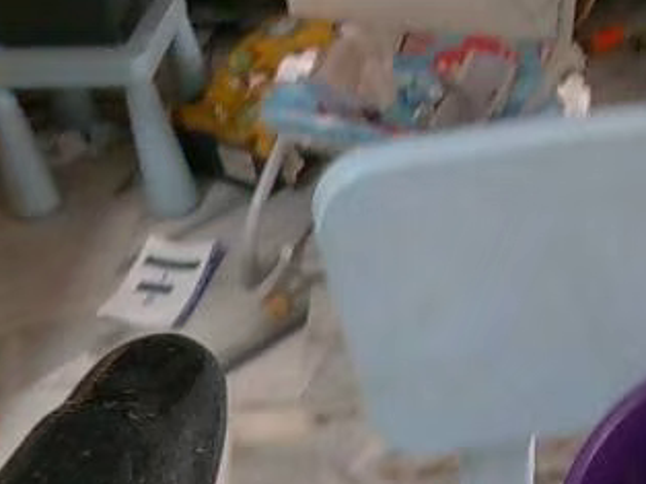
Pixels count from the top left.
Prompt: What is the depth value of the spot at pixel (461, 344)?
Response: About 472 millimeters

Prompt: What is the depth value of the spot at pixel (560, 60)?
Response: About 1393 millimeters

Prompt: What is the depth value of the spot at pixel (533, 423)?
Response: About 507 millimeters

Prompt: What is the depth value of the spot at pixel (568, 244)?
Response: About 443 millimeters

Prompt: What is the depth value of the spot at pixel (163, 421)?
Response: About 80 millimeters

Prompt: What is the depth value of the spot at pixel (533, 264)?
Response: About 449 millimeters

